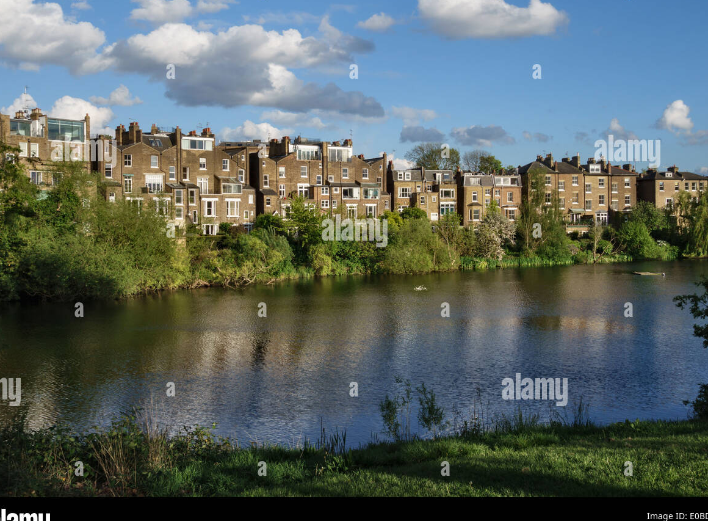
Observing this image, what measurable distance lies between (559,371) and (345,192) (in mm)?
56984

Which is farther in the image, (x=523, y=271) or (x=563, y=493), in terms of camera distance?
(x=523, y=271)

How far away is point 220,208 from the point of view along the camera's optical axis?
70.9 meters

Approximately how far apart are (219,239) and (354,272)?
46.0 ft

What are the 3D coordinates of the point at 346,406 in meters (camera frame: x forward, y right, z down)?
(19.37, -0.24, 4.54)

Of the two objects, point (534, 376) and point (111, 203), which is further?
point (111, 203)

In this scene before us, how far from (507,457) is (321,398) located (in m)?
10.3

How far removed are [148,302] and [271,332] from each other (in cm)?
1557

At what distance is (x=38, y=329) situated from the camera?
33272 millimetres

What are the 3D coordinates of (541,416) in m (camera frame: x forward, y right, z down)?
(17.80, 5.35, 4.45)

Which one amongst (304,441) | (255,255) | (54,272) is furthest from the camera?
(255,255)

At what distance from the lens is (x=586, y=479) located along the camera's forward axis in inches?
359

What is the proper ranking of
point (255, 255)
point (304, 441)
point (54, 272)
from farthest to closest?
point (255, 255)
point (54, 272)
point (304, 441)

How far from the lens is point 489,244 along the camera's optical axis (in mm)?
71732

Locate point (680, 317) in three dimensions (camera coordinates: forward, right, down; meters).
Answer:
(34.64, 18.20, 3.19)

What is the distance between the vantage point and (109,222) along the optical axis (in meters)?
48.7

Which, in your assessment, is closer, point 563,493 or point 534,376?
point 563,493

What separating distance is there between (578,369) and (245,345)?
1509 centimetres

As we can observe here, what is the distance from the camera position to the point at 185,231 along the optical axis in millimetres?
57199

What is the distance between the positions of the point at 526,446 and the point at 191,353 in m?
19.1

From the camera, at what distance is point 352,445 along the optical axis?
15.4 metres

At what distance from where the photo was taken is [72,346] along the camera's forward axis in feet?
95.5

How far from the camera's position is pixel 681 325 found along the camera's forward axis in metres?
32.5
